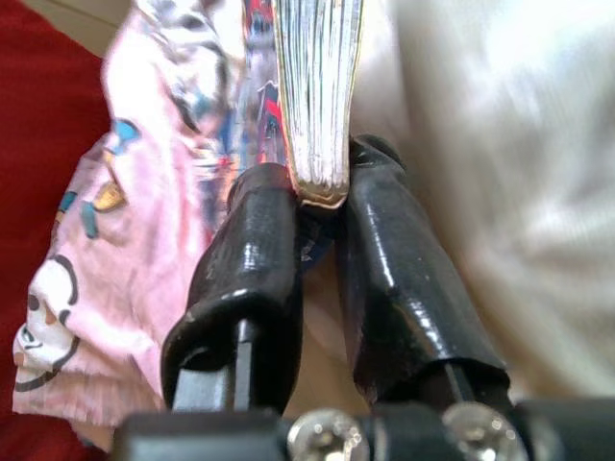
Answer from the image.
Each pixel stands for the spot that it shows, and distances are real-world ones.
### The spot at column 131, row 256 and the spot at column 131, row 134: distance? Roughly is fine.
100 mm

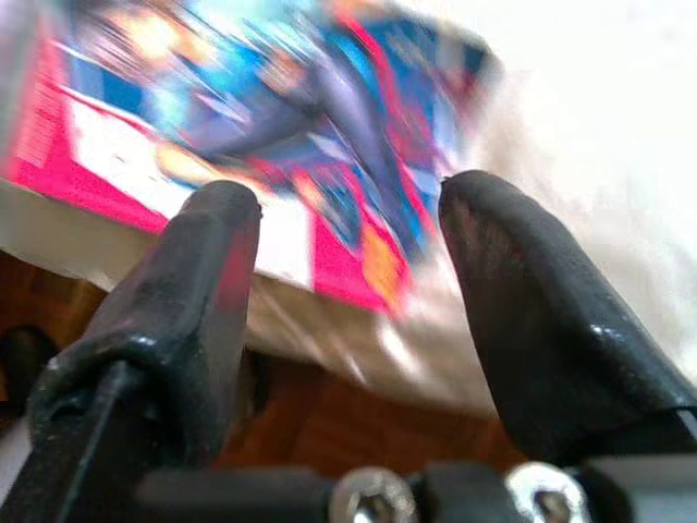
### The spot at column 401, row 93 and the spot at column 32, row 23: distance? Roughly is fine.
185 mm

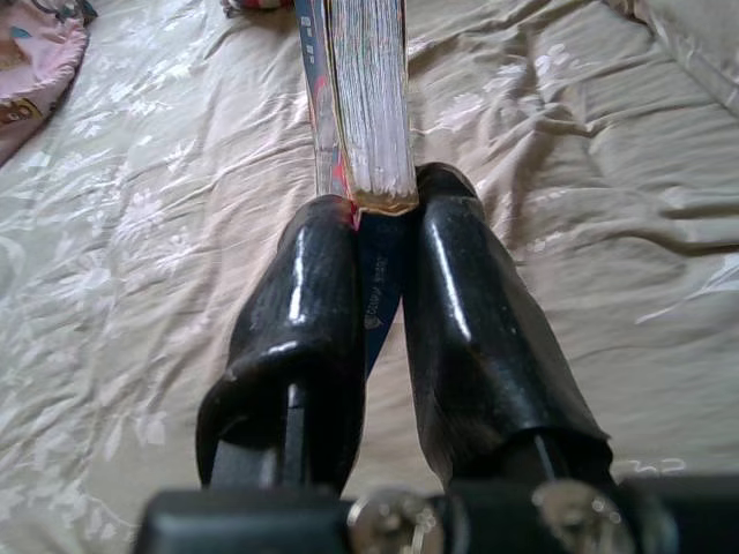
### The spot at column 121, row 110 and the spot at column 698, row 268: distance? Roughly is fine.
848 mm

